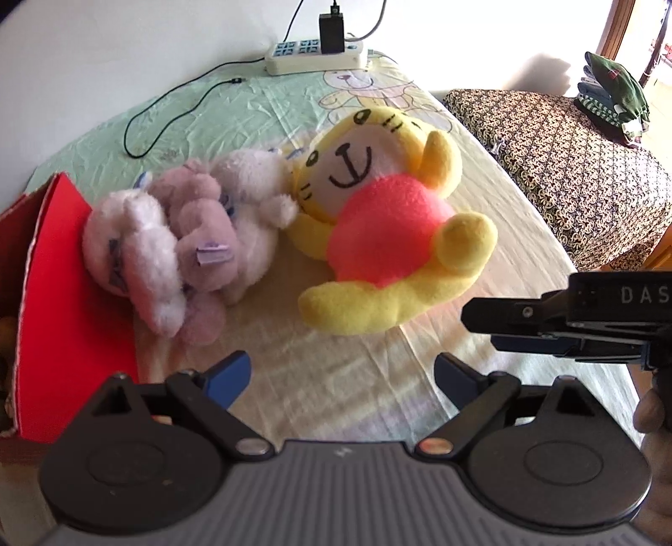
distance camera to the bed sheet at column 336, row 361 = 0.215 m.
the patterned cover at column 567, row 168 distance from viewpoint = 0.499 m.
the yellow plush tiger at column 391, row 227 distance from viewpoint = 0.183 m.
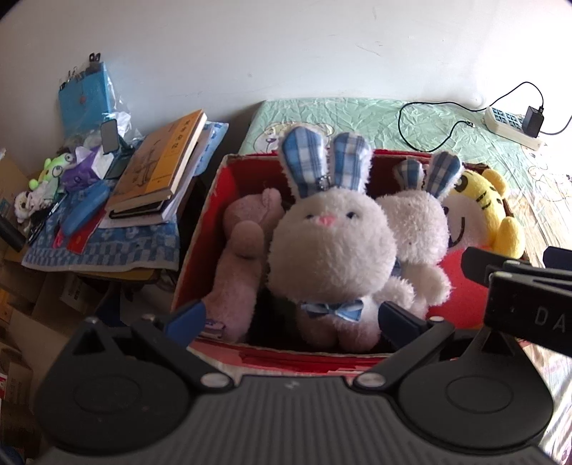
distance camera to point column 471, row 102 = 0.507 m.
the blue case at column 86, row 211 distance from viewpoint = 0.437 m.
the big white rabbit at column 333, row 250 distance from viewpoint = 0.133 m.
